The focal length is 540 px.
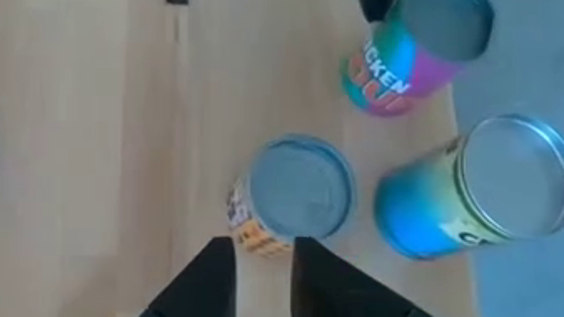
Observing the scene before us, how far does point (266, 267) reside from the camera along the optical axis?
342 mm

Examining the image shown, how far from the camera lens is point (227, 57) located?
37.7 cm

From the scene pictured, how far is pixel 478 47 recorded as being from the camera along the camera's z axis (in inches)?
13.28

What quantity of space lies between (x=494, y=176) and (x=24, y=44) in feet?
1.367

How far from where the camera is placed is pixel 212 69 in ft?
1.218

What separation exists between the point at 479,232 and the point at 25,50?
16.36 inches

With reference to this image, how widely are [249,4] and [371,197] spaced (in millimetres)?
163

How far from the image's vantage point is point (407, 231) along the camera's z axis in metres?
0.349

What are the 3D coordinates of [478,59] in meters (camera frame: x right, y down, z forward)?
(0.112, -0.057, 0.336)

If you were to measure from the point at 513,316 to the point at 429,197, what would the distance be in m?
1.399

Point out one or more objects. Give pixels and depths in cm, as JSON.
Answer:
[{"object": "orange-labelled can", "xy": [299, 191], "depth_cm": 30.9}]

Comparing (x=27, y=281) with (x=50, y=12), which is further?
(x=50, y=12)

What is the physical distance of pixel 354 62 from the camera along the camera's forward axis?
0.384 metres

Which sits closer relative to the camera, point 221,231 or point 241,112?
point 221,231

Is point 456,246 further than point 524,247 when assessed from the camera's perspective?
No

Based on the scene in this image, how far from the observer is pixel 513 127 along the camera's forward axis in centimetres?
30.9

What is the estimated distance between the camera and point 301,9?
40.7cm

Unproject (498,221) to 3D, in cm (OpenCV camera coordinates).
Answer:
(10.7, 3.2, 29.0)
